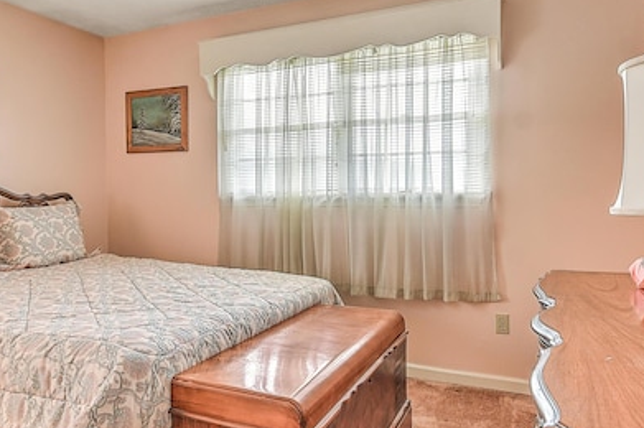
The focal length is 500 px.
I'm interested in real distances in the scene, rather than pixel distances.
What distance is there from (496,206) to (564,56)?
92 cm

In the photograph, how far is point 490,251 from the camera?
2993 millimetres

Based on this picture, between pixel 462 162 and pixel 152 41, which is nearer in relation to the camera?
pixel 462 162

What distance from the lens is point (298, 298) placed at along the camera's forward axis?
2.42 metres

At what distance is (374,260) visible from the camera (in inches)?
127

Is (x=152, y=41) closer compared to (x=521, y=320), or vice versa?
(x=521, y=320)

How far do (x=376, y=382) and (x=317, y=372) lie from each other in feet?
1.61

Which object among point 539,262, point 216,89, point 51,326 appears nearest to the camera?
point 51,326

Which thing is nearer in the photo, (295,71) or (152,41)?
(295,71)

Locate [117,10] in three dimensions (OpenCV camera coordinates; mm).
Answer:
(-1517, -1509, 3577)

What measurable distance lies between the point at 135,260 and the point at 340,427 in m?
2.20

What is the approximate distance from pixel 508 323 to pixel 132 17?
11.2ft

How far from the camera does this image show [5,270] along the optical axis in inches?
114

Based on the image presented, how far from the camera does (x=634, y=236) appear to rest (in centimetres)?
279

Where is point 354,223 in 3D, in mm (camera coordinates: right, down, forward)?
(208, 55, 3263)

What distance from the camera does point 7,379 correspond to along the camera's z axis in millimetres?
1607

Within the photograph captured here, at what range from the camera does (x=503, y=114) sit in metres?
2.98

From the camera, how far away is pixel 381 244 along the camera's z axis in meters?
3.23

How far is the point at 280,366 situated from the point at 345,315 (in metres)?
0.72

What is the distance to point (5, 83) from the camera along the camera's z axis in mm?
3388

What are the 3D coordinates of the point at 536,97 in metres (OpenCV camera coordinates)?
(1.23, -0.67, 2.91)

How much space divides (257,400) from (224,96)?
262 cm

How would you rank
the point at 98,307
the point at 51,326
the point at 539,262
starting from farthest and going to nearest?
1. the point at 539,262
2. the point at 98,307
3. the point at 51,326
